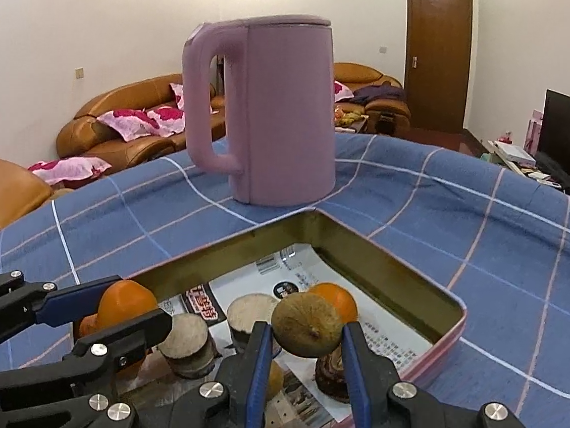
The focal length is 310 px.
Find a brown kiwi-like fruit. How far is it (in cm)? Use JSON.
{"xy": [307, 325], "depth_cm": 11.3}
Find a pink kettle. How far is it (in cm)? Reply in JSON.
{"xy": [279, 60], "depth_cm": 26.6}
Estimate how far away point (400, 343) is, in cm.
18.9
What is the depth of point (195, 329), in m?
0.166
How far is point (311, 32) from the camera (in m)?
0.257
